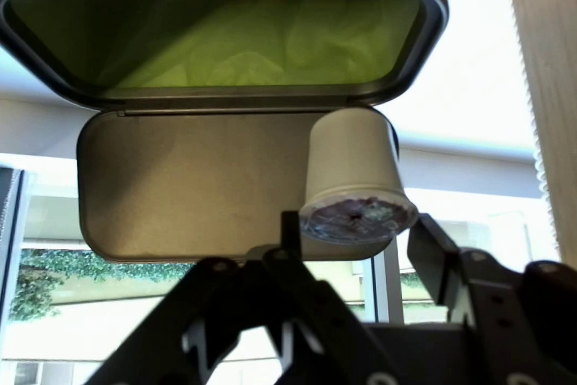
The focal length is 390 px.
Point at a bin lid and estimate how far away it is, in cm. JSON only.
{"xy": [137, 54], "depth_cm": 28.2}
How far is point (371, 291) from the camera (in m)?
1.112
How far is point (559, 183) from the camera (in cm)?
27.1
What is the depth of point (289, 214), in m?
0.157
